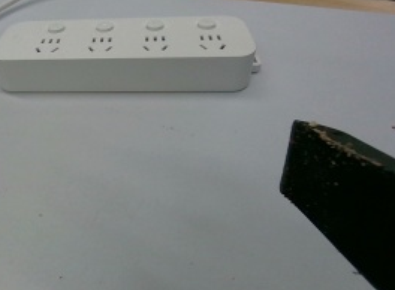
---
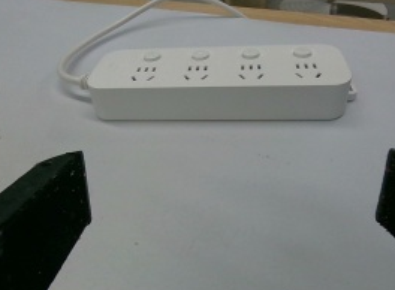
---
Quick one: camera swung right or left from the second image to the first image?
Right
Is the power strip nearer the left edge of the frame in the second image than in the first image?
No
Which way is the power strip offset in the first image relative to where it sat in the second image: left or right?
Left
